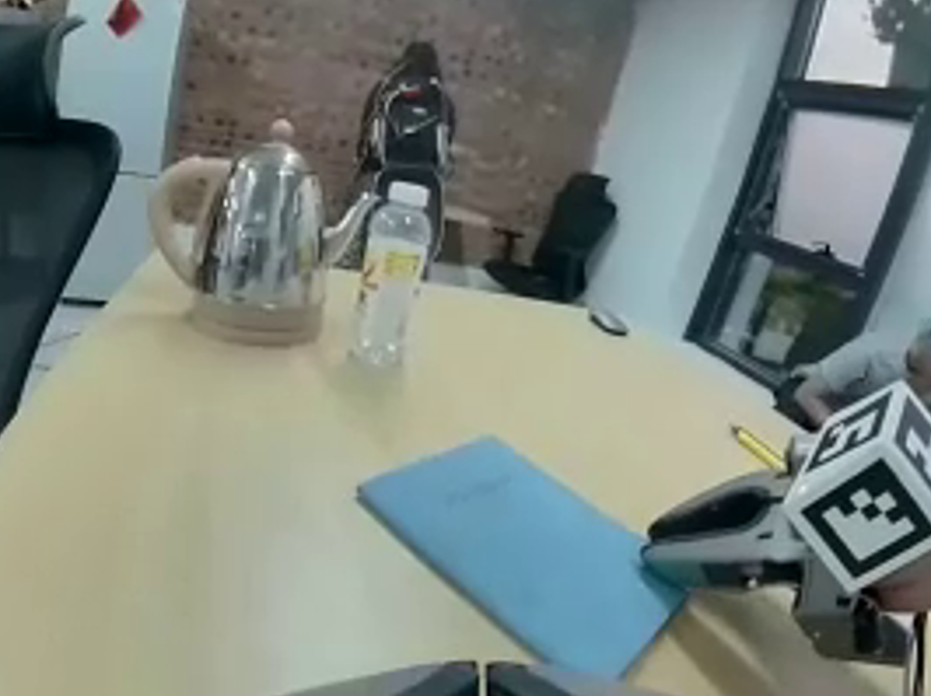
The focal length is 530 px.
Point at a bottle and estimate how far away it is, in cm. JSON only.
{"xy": [400, 229], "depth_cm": 52.9}
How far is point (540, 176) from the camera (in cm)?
322.5
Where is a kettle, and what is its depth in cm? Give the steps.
Pixel: (260, 250)
Endpoints: (235, 160), (317, 331)
Size in pixels = sqrt((317 - 235)^2 + (331 - 160)^2) = 190 px
Real size: about 21.0 cm
Distance from the camera = focal length * real size / size in pixels = 530 * 21.0 / 190 = 58.6 cm
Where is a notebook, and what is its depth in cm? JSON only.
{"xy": [509, 533], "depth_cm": 36.5}
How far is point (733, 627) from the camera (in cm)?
34.1
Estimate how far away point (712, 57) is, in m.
2.380
